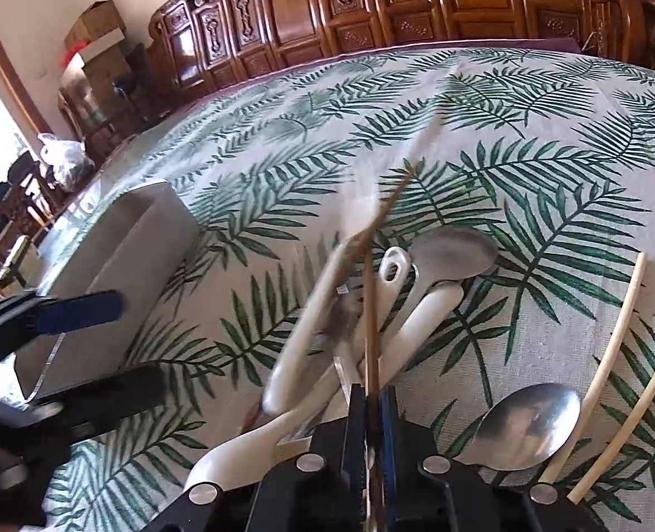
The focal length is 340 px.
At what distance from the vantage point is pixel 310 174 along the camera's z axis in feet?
0.92

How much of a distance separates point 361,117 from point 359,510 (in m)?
0.34

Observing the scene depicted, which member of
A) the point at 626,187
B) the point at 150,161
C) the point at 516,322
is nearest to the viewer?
the point at 516,322

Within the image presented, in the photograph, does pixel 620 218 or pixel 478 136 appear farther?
pixel 478 136

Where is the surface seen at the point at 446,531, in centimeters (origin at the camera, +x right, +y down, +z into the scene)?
(2.4, 5.5, 5.3)

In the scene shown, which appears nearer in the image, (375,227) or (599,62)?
(375,227)

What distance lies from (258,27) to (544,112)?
1.41 metres

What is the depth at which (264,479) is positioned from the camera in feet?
0.23

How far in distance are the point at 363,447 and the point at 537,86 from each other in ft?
1.25

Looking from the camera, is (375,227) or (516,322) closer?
(516,322)

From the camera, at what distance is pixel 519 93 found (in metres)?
0.28

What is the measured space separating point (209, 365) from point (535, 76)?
431 millimetres

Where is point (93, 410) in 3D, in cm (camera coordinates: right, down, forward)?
(-7.9, 4.3, 8.6)

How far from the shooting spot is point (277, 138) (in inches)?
14.41

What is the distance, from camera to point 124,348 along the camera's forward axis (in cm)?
22.0

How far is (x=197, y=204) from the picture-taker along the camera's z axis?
33.0 centimetres

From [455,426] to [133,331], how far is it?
0.23m

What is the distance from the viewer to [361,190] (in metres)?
0.24

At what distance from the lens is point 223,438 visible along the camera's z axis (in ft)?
0.49

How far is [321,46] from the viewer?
44.93 inches

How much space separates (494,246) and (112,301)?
0.21m

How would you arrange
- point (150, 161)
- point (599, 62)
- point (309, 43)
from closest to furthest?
point (599, 62) → point (150, 161) → point (309, 43)

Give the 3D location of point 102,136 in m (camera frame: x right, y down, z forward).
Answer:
(-1.251, -0.748, 1.494)
